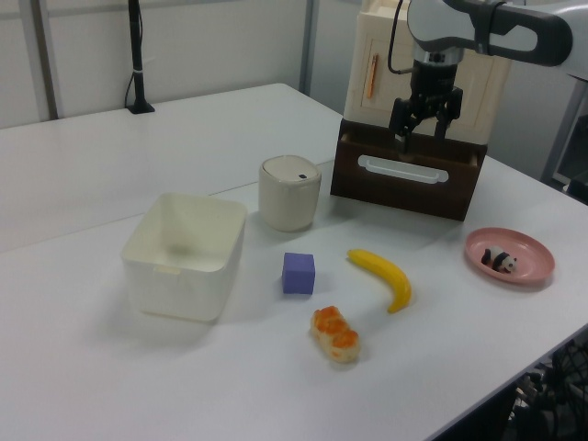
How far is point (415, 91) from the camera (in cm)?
98.1
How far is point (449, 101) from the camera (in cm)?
104.9
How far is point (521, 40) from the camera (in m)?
0.69
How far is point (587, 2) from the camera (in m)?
0.66
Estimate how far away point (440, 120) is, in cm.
106.4
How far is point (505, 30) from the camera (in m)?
0.70
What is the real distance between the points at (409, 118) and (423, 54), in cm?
12.0
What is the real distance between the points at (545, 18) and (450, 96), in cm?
36.7
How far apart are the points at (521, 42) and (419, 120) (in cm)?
32.0
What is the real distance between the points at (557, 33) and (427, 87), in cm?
31.8
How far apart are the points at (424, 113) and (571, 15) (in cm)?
36.1
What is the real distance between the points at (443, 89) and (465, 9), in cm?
23.4
